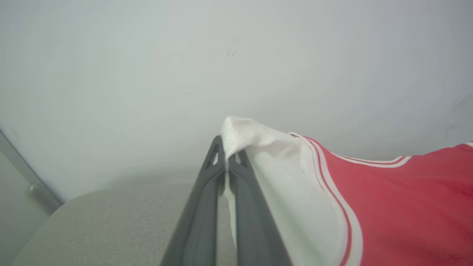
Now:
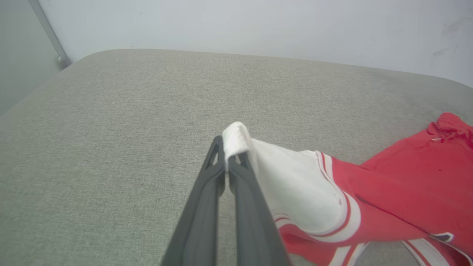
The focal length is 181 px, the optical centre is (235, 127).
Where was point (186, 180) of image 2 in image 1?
out of view
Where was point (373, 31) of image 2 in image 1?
[393, 134]
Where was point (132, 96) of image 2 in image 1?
out of view
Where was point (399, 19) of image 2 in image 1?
[420, 121]
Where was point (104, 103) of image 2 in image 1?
out of view
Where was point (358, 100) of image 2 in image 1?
out of view
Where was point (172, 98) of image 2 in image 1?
out of view
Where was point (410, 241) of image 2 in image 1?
out of view
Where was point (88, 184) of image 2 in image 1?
out of view
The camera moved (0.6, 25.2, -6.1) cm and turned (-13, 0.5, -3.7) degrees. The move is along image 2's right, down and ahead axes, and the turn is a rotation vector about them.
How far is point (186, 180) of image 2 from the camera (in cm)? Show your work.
Match in image 1: out of view, so can't triangulate
Depth by eye ≈ 20.0 cm
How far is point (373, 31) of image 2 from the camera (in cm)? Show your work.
Match in image 1: (393, 134)
Lens distortion: too large to triangulate
Depth by eye ≈ 57.6 cm
